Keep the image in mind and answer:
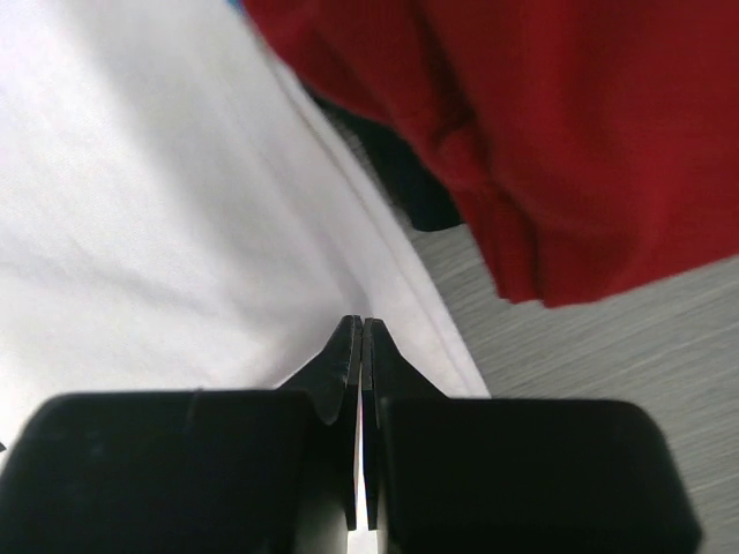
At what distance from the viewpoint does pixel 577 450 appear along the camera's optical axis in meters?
0.032

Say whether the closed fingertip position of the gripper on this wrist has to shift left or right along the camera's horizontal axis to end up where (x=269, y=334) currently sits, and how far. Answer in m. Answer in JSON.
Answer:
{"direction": "left", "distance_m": 0.034}

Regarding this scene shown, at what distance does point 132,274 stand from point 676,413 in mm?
210

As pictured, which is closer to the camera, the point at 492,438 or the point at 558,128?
the point at 492,438

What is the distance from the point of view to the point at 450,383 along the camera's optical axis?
0.552ft

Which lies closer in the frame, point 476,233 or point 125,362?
point 476,233

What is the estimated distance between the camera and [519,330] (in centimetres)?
16.3

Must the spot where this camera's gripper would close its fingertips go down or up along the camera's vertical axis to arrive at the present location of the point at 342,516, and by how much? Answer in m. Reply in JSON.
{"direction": "down", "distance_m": 0.021}

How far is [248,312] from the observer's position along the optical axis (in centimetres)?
16.2

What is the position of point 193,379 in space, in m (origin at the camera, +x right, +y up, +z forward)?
(-0.068, -0.039, 0.172)

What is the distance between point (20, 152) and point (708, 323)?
0.242 meters

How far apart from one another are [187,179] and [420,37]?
106 mm

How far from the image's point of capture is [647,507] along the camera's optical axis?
0.097 feet

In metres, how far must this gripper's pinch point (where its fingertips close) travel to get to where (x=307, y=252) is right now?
0.032

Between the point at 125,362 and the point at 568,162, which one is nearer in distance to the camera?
the point at 568,162

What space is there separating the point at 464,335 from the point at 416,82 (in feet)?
0.361

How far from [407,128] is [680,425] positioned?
17.2cm

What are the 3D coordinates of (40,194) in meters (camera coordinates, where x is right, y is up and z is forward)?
(-0.110, 0.027, 0.149)

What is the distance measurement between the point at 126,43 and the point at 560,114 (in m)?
0.133

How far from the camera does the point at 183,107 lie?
13.9 cm

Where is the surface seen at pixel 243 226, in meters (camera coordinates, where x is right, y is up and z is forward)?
(-0.043, 0.017, 0.151)

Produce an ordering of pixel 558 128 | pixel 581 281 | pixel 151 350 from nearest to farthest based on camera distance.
pixel 558 128, pixel 581 281, pixel 151 350

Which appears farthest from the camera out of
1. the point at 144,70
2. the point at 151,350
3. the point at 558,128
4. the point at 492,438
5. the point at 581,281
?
the point at 151,350

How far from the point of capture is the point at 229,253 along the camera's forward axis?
15.5 cm

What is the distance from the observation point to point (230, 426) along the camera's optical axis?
0.033 meters

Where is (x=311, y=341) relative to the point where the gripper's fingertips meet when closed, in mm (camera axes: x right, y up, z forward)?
(-19, -6, 16)

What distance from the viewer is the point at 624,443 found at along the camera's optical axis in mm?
32
